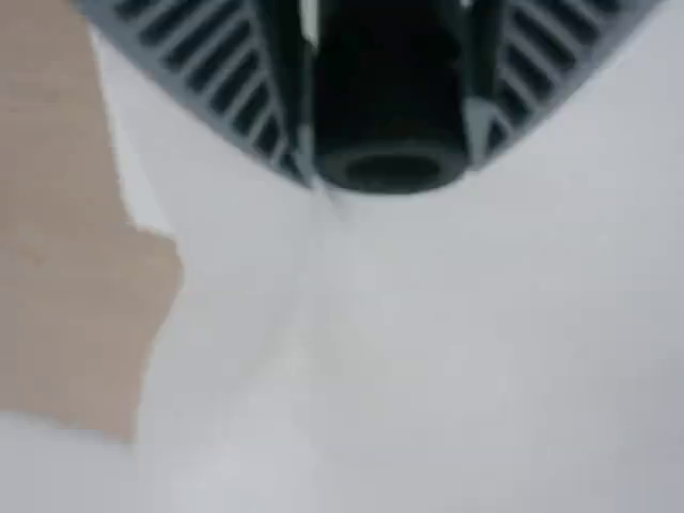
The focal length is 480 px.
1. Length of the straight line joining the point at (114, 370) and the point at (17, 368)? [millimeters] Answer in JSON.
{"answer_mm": 55}
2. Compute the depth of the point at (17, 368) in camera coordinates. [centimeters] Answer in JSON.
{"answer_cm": 27.1}
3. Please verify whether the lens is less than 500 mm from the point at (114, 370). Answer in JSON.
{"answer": true}
